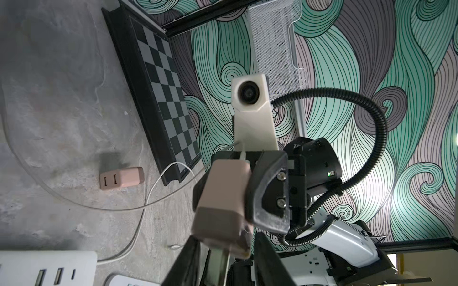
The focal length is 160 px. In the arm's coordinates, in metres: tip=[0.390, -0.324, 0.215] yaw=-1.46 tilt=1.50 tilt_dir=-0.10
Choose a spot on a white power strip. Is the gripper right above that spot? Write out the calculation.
White power strip: pixel (74, 261)
Spot straight below the gripper: left of the image
Error right in the image ≈ 0.036 m
Error up in the image ≈ 0.015 m
Image right, in the arm's axes = (cos(yaw), sin(yaw)) = (cos(-1.46), sin(-1.46)) = (0.111, -0.994)
Image up, in the arm's axes = (-sin(yaw), cos(yaw)) = (0.994, 0.111)
Move = error right · image right + error up · image up = 0.036 · (0.111, -0.994) + 0.015 · (0.994, 0.111) = (0.019, -0.034) m
Goal = tip + move = (0.390, -0.324) + (0.019, -0.034) = (0.409, -0.358) m
Distance to move = √(0.019² + (-0.034)²) = 0.039 m
Lined up (within 0.02 m)? 0.039 ≥ 0.02, so no
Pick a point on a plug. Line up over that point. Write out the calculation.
Plug: pixel (127, 177)
Spot straight below the gripper: left of the image
Error right in the image ≈ 0.033 m
Error up in the image ≈ 0.113 m
Image right, in the arm's axes = (cos(yaw), sin(yaw)) = (cos(-1.46), sin(-1.46)) = (0.111, -0.994)
Image up, in the arm's axes = (-sin(yaw), cos(yaw)) = (0.994, 0.111)
Move = error right · image right + error up · image up = 0.033 · (0.111, -0.994) + 0.113 · (0.994, 0.111) = (0.116, -0.020) m
Goal = tip + move = (0.390, -0.324) + (0.116, -0.020) = (0.506, -0.344) m
Distance to move = √(0.116² + (-0.020)²) = 0.118 m
Lined up before the move (within 0.02 m)? 0.118 ≥ 0.02, so no
